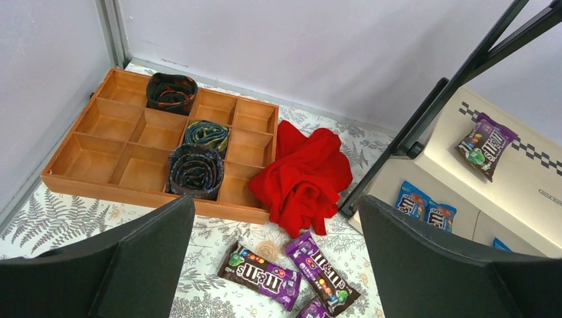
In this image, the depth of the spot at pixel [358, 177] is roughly 63 cm.
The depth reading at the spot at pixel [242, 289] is 44 cm.
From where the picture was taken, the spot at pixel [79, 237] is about 42 cm away.
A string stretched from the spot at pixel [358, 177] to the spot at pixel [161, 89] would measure 45 cm.
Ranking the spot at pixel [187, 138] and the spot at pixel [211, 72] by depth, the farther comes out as the spot at pixel [211, 72].
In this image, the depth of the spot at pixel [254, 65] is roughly 66 cm.
